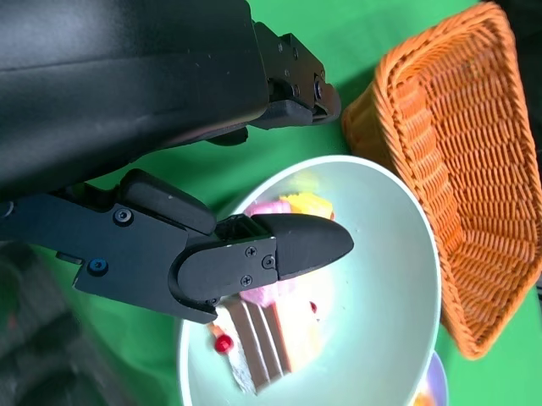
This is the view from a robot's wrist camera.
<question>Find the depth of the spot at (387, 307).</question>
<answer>It's roughly 28.4 centimeters from the lens.</answer>
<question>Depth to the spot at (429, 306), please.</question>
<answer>Depth: 26.0 centimeters.</answer>
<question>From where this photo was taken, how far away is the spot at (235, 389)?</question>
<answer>Maybe 23.8 centimeters.</answer>
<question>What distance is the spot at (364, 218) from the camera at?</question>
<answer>27.2 centimeters.</answer>
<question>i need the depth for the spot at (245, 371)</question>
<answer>Depth: 24.2 centimeters.</answer>
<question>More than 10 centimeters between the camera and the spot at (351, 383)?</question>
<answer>Yes.</answer>
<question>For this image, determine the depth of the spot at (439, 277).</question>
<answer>Roughly 25.9 centimeters.</answer>
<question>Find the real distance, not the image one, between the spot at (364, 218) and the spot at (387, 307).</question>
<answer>I get 8.1 centimeters.</answer>
